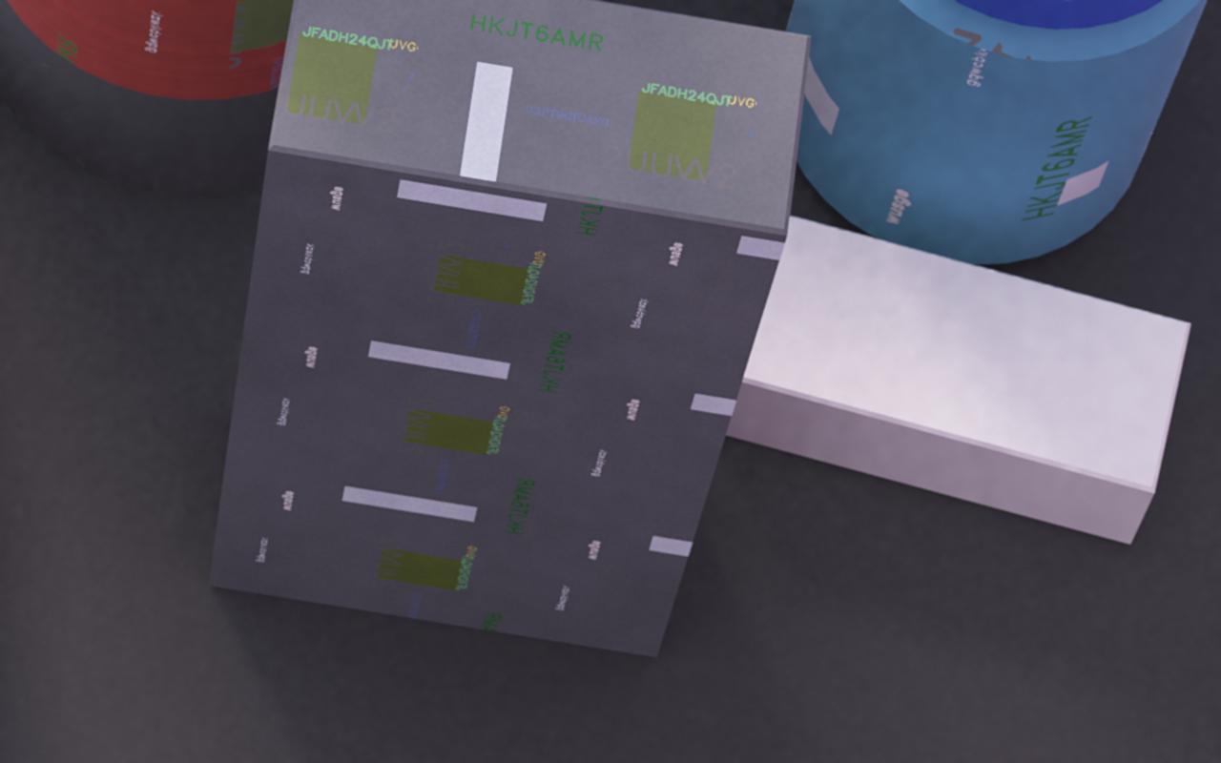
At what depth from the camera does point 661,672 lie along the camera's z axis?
3.745 feet

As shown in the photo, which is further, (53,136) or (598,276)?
(53,136)

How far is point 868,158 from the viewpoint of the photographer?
45.88 inches

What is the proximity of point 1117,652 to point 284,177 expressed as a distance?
250 mm

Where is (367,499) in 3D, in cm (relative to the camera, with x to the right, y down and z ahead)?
(-4.7, 2.3, 109.5)

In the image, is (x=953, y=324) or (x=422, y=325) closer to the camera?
(x=422, y=325)

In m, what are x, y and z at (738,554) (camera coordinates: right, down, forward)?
(0.026, 0.036, 1.156)

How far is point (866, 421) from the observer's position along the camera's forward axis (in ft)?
3.767

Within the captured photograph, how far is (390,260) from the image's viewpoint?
3.314 feet

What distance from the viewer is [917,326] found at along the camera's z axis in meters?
1.156

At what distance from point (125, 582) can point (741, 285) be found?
189 millimetres

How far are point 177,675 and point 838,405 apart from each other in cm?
14.5

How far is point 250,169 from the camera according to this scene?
46.22 inches

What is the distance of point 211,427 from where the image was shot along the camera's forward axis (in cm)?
115.5

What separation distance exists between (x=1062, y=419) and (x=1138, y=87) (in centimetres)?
7.0

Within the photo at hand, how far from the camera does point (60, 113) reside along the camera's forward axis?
1164 mm

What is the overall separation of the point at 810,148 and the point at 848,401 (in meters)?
0.065

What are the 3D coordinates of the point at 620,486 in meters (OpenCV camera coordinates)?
(0.002, 0.020, 1.077)

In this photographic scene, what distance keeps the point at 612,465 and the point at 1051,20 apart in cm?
12.7

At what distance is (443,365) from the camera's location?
1043mm
